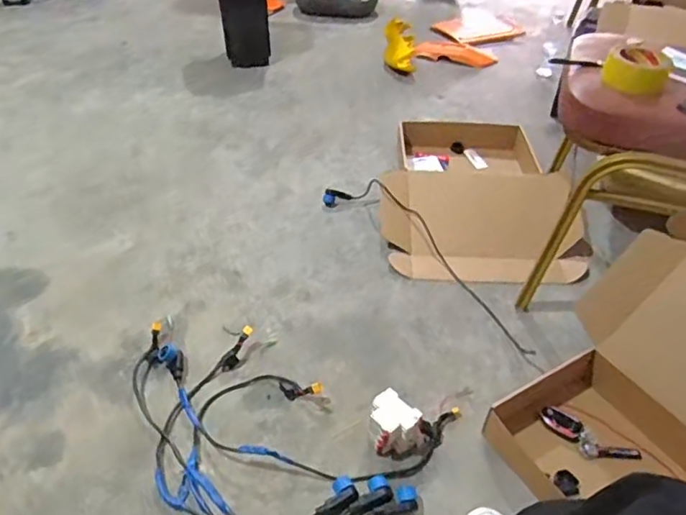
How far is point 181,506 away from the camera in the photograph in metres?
0.88

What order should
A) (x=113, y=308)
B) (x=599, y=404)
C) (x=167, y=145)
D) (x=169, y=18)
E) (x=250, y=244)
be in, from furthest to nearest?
1. (x=169, y=18)
2. (x=167, y=145)
3. (x=250, y=244)
4. (x=113, y=308)
5. (x=599, y=404)

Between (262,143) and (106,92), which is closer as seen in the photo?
(262,143)

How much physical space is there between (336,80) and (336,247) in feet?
2.98

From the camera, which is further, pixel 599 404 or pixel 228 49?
pixel 228 49

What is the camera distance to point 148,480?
0.91m

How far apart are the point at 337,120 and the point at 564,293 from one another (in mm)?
891

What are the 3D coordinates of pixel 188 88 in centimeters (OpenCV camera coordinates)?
(-54.0, -59.2, 199.7)

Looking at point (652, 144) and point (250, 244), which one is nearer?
point (652, 144)

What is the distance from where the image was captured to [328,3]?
8.468 feet

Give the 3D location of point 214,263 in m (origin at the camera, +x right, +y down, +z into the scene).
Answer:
(-0.294, 0.014, 1.306)

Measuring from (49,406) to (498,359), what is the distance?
0.84 m

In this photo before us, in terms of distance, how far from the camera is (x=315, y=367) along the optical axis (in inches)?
43.03

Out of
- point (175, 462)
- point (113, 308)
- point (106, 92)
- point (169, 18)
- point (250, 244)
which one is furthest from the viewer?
point (169, 18)

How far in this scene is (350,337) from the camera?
115.2cm

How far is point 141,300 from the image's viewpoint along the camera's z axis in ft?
3.98

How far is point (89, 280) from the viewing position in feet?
4.10

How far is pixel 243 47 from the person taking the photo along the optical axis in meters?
2.07

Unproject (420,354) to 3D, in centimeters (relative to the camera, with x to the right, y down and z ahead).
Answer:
(15.4, 19.3, 114.0)

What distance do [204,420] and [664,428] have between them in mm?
791

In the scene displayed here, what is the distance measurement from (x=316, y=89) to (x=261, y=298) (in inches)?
38.59

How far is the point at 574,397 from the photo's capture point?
1.04m

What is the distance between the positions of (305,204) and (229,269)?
31.6 centimetres
